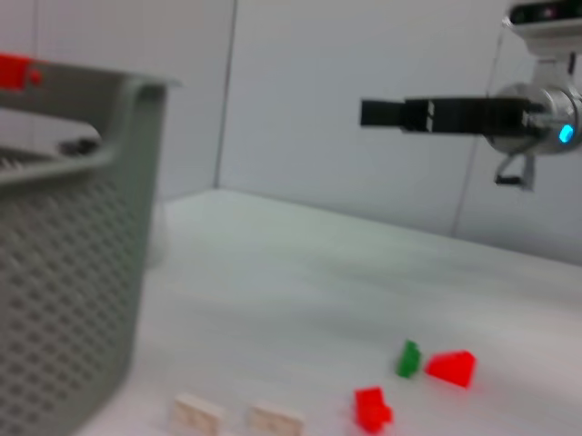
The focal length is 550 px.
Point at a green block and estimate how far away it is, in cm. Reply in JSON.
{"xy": [409, 362], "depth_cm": 40.7}
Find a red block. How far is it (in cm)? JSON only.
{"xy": [453, 368], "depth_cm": 41.1}
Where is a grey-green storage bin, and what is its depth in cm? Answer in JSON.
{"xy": [75, 213], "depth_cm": 24.8}
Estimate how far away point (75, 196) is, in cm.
24.5
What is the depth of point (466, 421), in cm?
36.7
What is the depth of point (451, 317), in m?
0.530
